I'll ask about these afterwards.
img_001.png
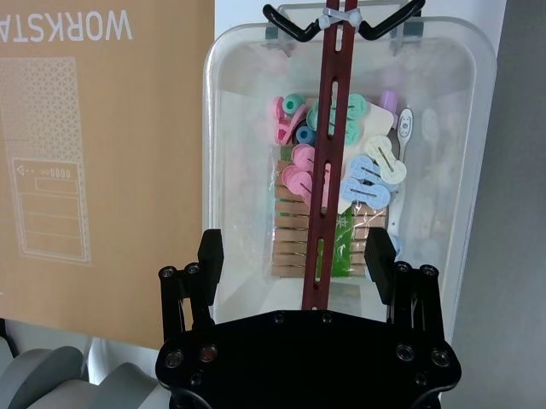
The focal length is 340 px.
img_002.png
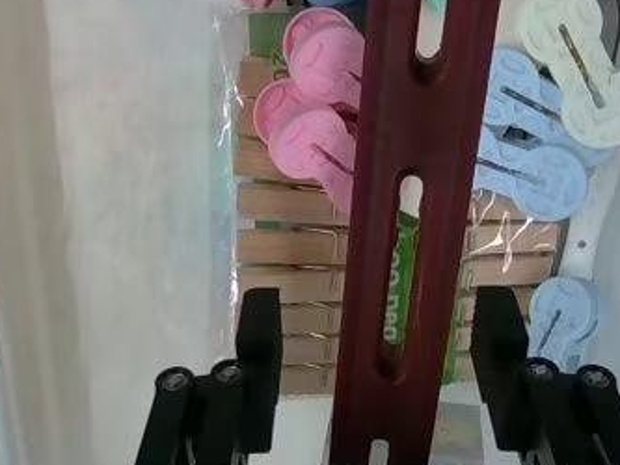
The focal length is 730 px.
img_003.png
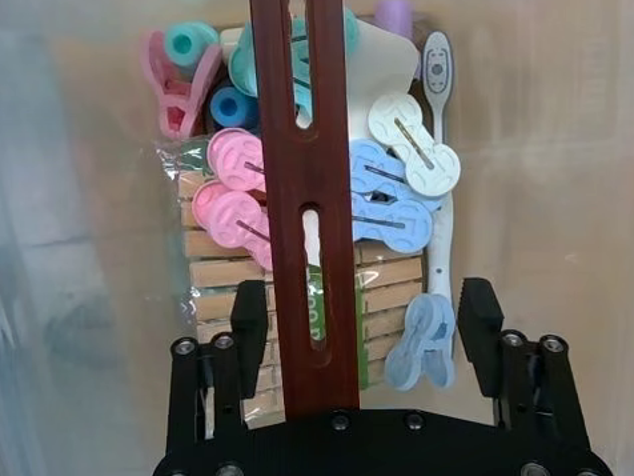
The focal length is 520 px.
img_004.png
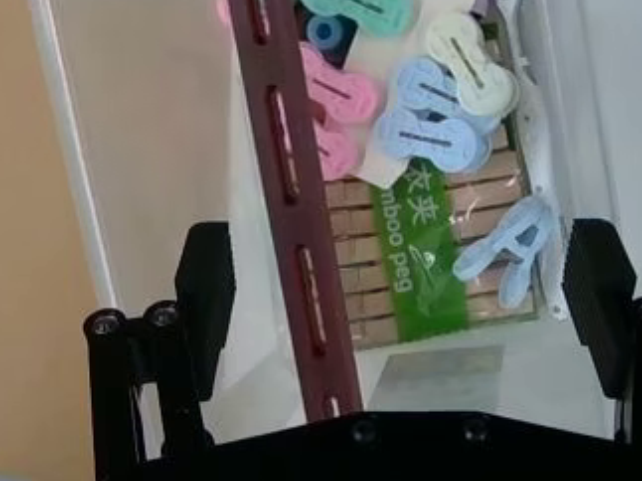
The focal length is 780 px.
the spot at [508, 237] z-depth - 37.7 cm
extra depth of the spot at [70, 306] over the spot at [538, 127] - 17.5 cm
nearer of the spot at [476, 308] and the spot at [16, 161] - The spot at [476, 308]
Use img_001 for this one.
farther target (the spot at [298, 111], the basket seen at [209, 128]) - The spot at [298, 111]
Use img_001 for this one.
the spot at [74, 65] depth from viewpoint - 48.3 cm
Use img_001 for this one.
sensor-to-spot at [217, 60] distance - 25.2 cm
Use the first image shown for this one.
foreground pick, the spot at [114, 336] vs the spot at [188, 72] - The spot at [188, 72]
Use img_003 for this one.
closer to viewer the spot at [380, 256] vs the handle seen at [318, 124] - The handle seen at [318, 124]
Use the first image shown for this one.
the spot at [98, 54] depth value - 47.2 cm
